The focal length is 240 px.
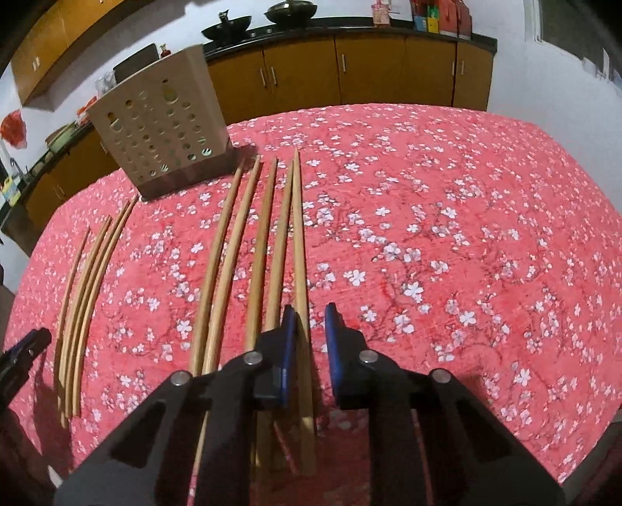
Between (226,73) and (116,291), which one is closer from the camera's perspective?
(116,291)

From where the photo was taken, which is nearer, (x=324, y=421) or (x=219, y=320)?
(x=324, y=421)

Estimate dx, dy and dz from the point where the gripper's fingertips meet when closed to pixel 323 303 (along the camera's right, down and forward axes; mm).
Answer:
(6, -8, 6)

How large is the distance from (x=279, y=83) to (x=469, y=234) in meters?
1.298

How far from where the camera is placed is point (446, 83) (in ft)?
3.466

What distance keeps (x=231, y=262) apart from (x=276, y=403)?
114 millimetres

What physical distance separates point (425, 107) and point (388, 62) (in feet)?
3.612

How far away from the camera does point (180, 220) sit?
19.9 cm

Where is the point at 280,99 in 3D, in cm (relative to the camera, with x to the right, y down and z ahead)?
(-16.5, -85.6, 111.8)

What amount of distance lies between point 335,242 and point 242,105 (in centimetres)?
130.8

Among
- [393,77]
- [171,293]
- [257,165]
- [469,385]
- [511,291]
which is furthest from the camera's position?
[393,77]

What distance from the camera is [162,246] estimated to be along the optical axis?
0.596 ft

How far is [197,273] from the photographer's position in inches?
6.31

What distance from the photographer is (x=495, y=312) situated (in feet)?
0.364

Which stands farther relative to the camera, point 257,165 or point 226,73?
point 226,73

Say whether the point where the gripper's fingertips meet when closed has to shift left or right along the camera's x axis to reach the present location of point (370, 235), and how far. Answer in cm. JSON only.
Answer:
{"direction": "right", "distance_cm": 4.0}

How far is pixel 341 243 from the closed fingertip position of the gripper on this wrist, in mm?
56

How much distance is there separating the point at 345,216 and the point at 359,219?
0.011 metres

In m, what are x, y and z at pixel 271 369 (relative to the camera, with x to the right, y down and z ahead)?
(-0.013, 0.038, 0.072)

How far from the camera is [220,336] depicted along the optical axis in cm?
13.0

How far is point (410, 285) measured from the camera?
0.134 m

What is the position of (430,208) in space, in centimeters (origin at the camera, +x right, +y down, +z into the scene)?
(9.4, -3.5, 16.8)

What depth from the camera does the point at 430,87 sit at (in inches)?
43.18

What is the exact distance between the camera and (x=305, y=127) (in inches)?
10.96

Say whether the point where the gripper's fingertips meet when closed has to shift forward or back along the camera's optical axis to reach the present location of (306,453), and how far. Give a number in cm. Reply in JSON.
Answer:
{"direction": "back", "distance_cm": 4.3}

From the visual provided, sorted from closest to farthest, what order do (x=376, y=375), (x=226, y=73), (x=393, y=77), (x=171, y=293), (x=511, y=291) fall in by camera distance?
(x=376, y=375) → (x=511, y=291) → (x=171, y=293) → (x=226, y=73) → (x=393, y=77)

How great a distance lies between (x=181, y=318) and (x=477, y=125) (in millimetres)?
447
